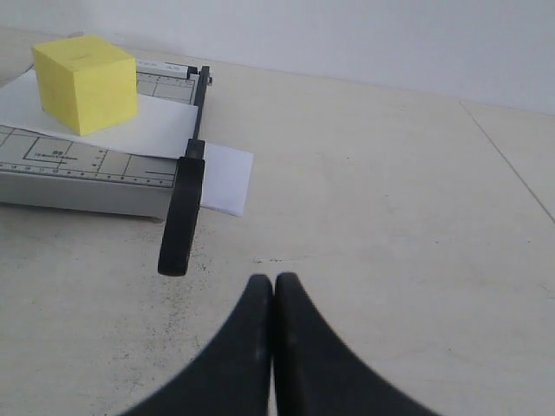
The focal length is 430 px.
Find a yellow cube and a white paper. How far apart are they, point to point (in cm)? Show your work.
Yellow cube: pixel (85, 75), depth ~ 35.2 cm
White paper: pixel (228, 166), depth ~ 44.8 cm
Offset in the image plane ~ 12.6 cm
Depth offset = 44.8 - 35.2 = 9.6 cm
Straight-line distance = sqrt(offset in the image plane**2 + depth offset**2) = sqrt(12.6**2 + 9.6**2) = 15.8 cm
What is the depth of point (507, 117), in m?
0.689
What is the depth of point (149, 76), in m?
0.493
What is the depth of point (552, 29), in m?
0.641
